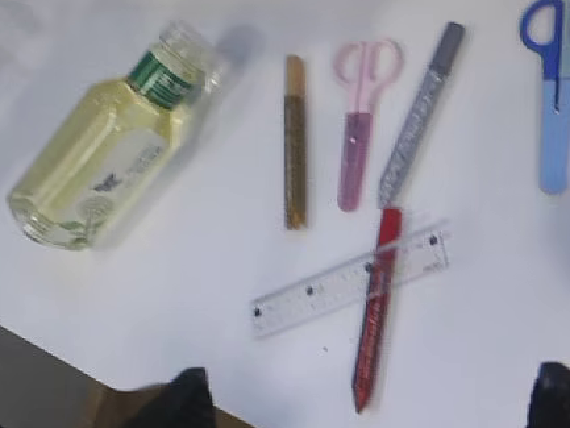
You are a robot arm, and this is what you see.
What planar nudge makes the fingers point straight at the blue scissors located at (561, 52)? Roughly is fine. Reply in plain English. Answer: Needs 123 millimeters right and 19 millimeters up to point at the blue scissors located at (561, 52).
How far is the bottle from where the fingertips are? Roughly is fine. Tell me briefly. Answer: About 435 millimeters.
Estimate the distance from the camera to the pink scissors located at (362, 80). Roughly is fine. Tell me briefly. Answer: 459 millimeters, roughly.
